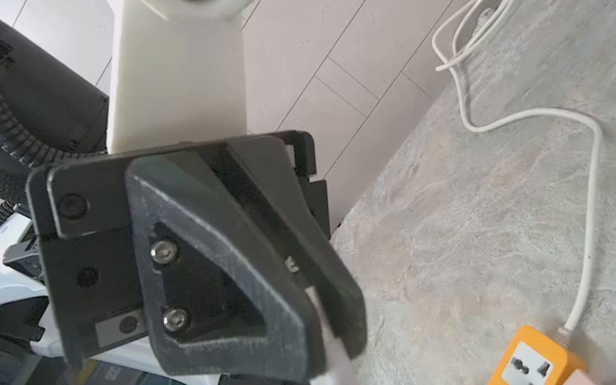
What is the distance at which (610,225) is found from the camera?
35.3 centimetres

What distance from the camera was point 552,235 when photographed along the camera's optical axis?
1.303ft

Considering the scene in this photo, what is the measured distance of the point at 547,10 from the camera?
540 millimetres

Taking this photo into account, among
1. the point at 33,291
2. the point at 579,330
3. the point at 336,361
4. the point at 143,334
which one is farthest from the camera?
the point at 579,330

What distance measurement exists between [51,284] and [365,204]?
60.1 centimetres

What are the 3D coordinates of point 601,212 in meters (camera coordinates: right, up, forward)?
(0.273, -0.017, 0.365)

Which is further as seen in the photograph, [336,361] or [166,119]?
[166,119]

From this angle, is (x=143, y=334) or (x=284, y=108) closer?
(x=143, y=334)

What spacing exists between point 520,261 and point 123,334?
382 mm

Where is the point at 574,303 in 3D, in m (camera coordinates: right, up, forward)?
(0.236, -0.091, 0.352)

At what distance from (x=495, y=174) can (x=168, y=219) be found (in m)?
0.459

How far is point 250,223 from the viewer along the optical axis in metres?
0.109

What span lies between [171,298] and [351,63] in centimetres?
62.8

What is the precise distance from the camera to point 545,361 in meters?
0.323

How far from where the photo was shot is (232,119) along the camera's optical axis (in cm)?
16.2

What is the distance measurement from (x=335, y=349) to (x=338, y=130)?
67.7cm

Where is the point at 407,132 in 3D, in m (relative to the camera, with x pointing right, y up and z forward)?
(0.189, 0.105, 0.770)

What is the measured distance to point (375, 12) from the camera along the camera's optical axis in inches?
26.59

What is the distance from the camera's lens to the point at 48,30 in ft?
2.085

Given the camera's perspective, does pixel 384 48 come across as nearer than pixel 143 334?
No

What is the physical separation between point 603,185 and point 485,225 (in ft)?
0.433

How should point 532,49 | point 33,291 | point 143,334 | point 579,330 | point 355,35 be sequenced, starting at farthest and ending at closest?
point 355,35 > point 532,49 > point 579,330 > point 33,291 > point 143,334

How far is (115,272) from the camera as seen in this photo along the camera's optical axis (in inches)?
5.95
